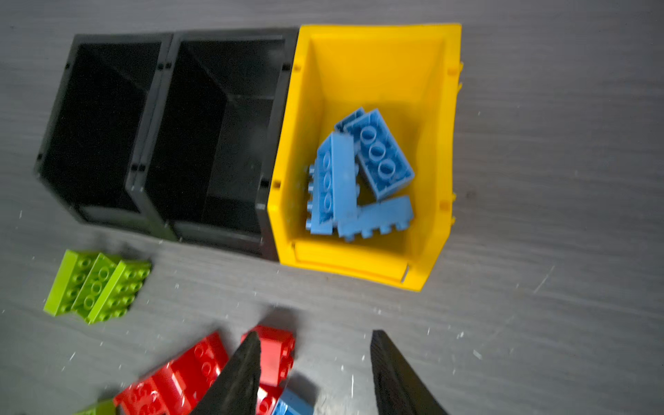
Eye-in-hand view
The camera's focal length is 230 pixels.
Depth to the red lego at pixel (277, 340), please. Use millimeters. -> 203 mm.
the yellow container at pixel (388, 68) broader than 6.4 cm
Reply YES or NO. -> YES.
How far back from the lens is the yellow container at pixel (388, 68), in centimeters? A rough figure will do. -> 20 cm.
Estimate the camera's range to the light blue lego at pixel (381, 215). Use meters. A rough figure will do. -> 0.20 m.
